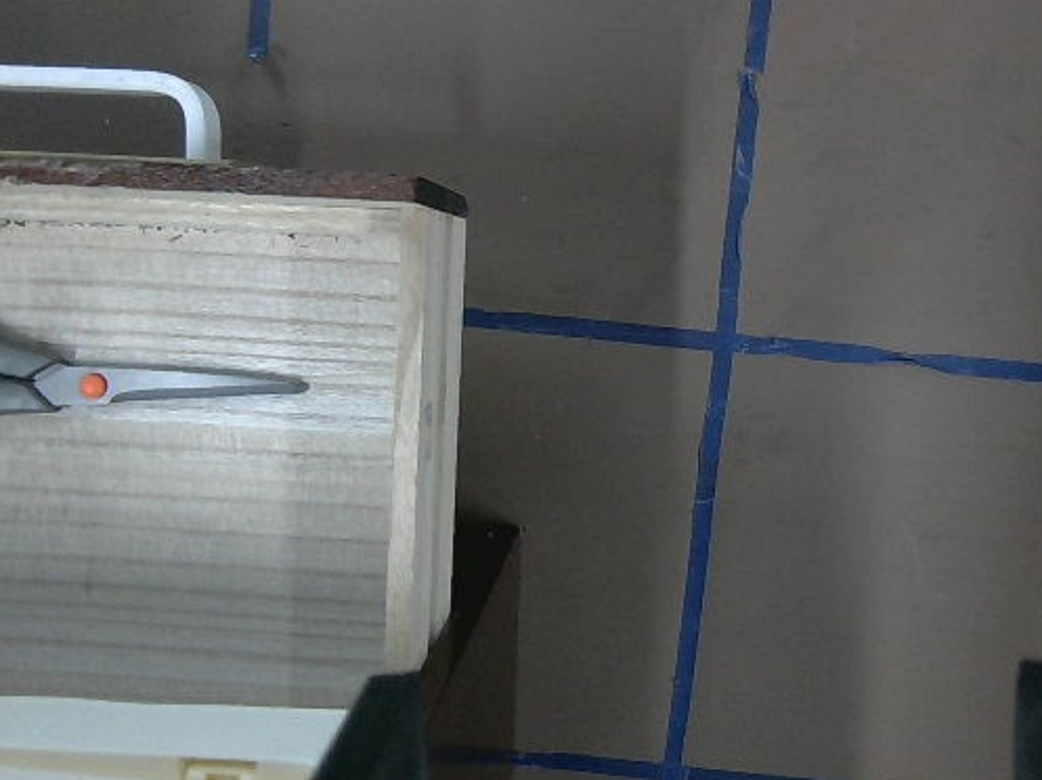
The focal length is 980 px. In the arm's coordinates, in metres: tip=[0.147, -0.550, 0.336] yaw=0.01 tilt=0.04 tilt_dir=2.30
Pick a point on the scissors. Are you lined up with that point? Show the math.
Scissors: pixel (9, 378)
Spot straight below the gripper: (682, 395)
Gap right in the picture ≈ -0.265 m
Gap up in the picture ≈ 0.030 m
Picture right, in the arm's axes = (cos(yaw), sin(yaw)) = (cos(0.01), sin(0.01)) = (1.000, 0.010)
Picture up, in the arm's axes = (-sin(yaw), cos(yaw)) = (-0.010, 1.000)
Move = gap right × picture right + gap up × picture up = -0.265 × (1.000, 0.010) + 0.030 × (-0.010, 1.000) = (-0.265, 0.027) m
Goal = tip + move = (0.147, -0.550) + (-0.265, 0.027) = (-0.118, -0.523) m
Length of the move = √((-0.265)² + 0.027²) = 0.266 m
Lined up (within 0.02 m)? 0.266 ≥ 0.02, so no
